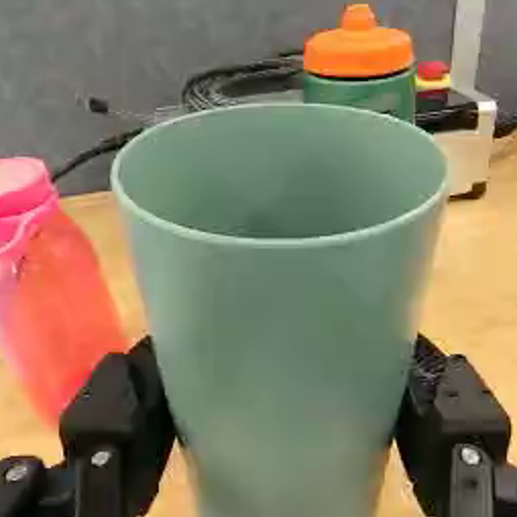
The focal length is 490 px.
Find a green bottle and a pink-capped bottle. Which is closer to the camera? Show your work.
Green bottle: pixel (355, 62), depth: about 28.9 cm
Pink-capped bottle: pixel (33, 273), depth: about 25.1 cm
Comparison: 25.1 < 28.9
Closer to the camera: pink-capped bottle
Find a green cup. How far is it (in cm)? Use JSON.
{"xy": [281, 222], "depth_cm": 15.7}
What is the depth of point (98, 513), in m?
0.108
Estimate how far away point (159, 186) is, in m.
0.130
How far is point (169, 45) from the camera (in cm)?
58.9
